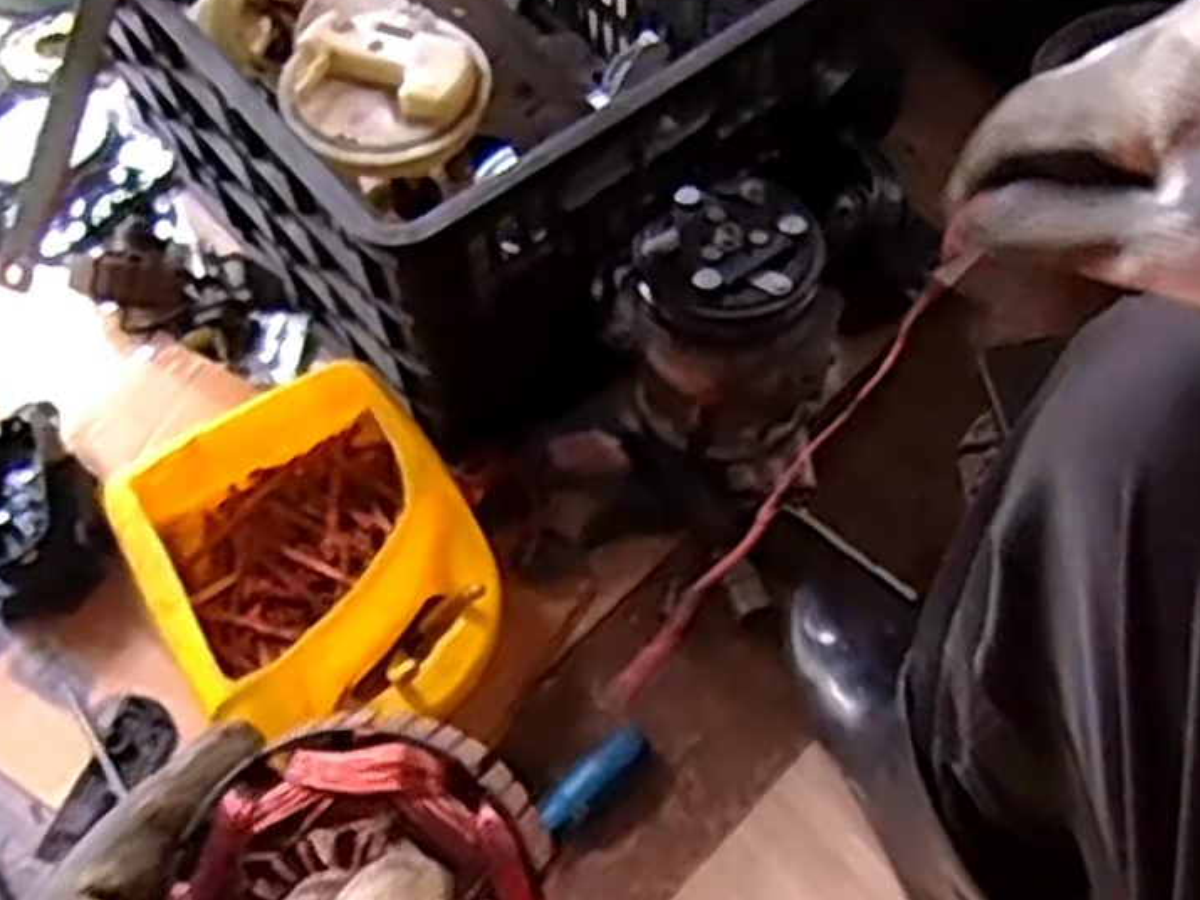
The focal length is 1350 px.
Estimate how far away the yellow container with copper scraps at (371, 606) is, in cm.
82.0
